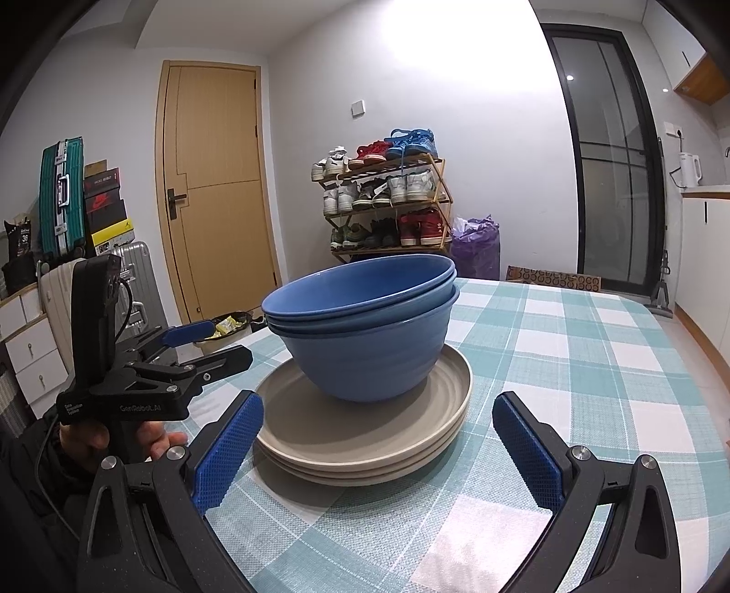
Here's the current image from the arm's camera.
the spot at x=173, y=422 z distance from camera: 244 millimetres
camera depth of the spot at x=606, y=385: 229 millimetres
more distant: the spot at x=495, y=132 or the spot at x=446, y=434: the spot at x=495, y=132
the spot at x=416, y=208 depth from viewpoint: 1266 millimetres
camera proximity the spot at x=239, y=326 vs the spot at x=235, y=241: the spot at x=239, y=326
